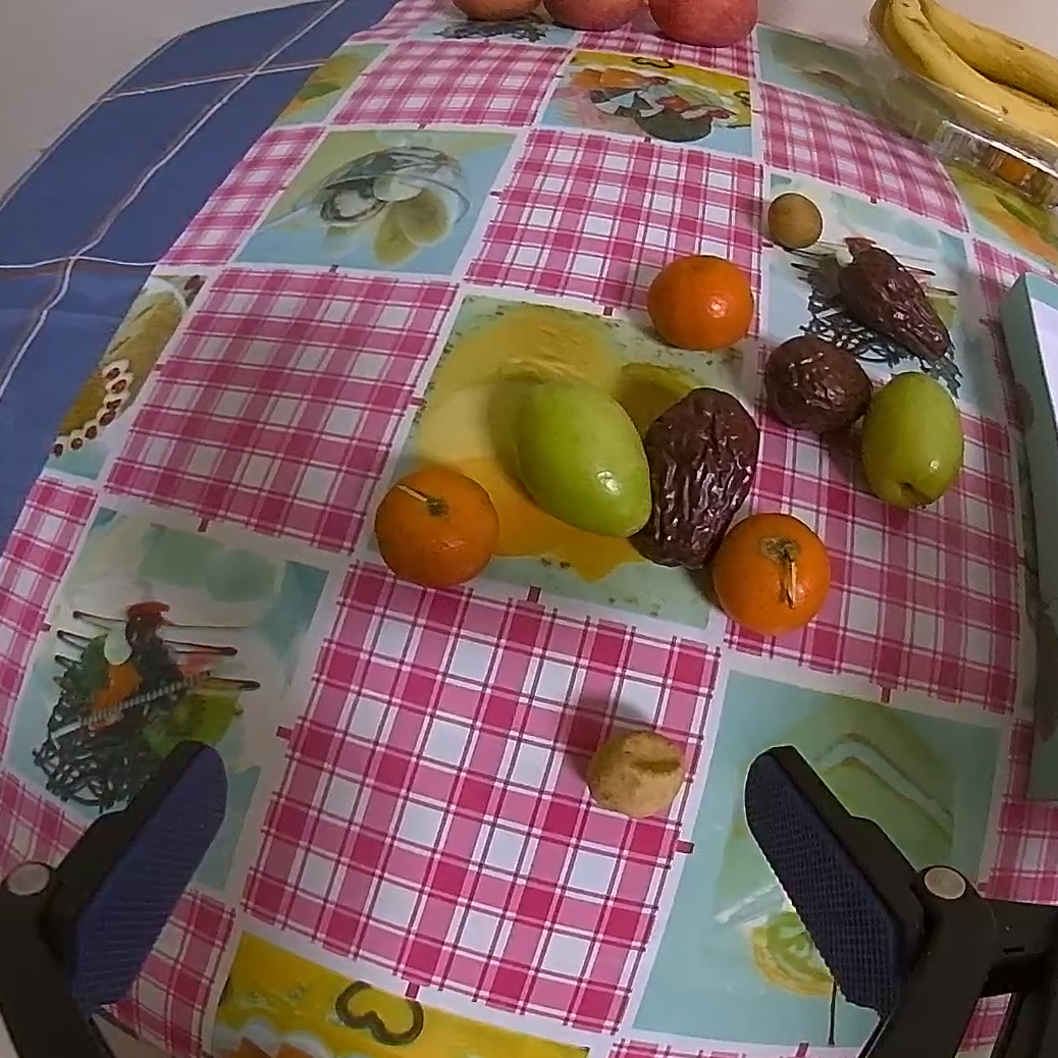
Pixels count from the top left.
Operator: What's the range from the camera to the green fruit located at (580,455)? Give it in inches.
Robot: 6.8
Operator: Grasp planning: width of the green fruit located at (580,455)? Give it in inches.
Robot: 1.5
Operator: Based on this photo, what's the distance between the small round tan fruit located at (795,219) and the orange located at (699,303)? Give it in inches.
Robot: 3.5
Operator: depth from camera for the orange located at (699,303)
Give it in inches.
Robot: 7.6
